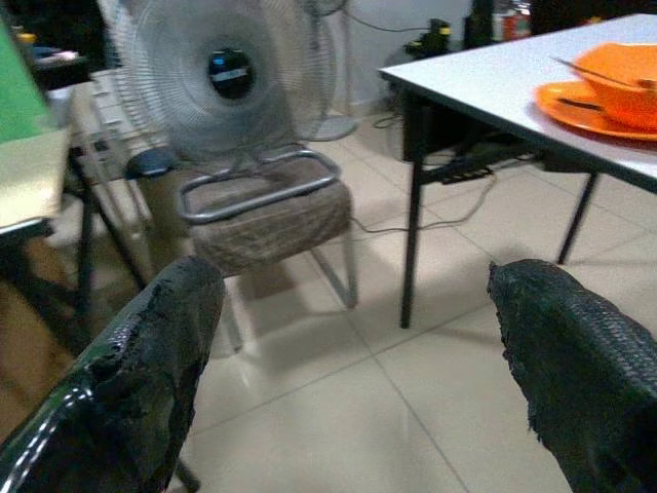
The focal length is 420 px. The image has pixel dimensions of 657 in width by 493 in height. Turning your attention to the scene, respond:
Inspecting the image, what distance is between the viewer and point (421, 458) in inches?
33.33

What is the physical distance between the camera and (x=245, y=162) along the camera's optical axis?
41.82 inches

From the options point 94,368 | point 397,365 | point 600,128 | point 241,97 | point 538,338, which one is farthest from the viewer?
point 397,365

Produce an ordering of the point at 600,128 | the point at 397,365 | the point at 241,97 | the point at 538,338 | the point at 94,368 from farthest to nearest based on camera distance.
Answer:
the point at 397,365
the point at 241,97
the point at 600,128
the point at 538,338
the point at 94,368

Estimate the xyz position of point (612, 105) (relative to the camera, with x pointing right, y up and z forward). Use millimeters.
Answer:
(298, 144, 436)

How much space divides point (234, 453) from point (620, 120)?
898 millimetres

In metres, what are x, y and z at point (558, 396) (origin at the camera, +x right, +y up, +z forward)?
(0.041, -0.028, 0.075)

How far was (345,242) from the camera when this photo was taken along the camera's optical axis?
1.048 meters

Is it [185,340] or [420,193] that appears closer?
[185,340]

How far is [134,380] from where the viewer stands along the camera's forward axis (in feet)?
0.201

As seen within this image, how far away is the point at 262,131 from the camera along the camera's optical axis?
912mm

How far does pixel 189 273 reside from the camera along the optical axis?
0.288ft

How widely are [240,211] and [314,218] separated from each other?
0.541ft

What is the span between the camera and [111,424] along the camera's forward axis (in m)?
0.058

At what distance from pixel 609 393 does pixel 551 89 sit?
22.29 inches

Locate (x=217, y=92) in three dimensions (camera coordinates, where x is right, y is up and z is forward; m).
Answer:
(-0.216, 0.294, 0.821)

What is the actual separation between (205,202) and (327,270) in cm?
49.1

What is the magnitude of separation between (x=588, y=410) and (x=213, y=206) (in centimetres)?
94.0

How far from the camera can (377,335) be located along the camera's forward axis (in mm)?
1104

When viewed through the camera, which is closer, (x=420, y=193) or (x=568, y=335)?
(x=568, y=335)

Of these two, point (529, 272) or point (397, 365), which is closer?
point (529, 272)

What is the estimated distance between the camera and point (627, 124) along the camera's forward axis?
1.446 feet

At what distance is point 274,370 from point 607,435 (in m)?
1.054
